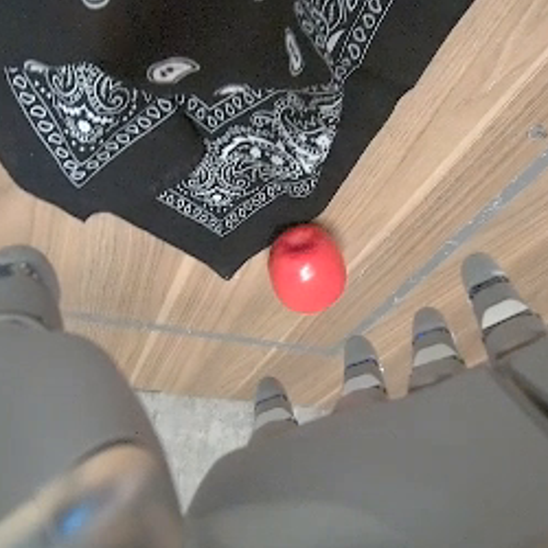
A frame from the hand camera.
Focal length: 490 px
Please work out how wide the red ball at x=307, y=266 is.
~7.3 centimeters
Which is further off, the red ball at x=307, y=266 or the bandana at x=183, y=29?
the red ball
